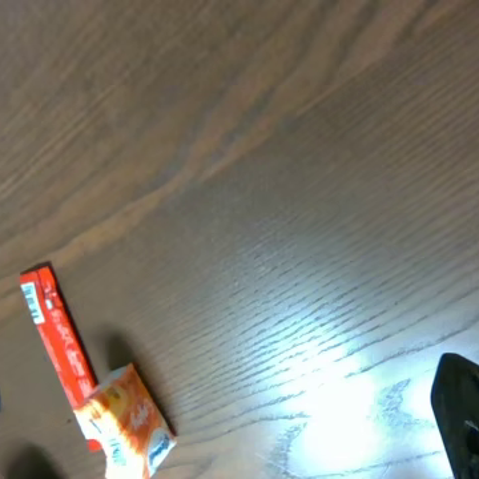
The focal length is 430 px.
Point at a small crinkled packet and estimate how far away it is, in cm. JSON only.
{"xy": [121, 419], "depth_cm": 29.6}
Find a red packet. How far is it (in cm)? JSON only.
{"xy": [49, 313], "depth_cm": 33.7}
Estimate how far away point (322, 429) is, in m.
0.303
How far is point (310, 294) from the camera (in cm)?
28.4
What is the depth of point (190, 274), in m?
0.305
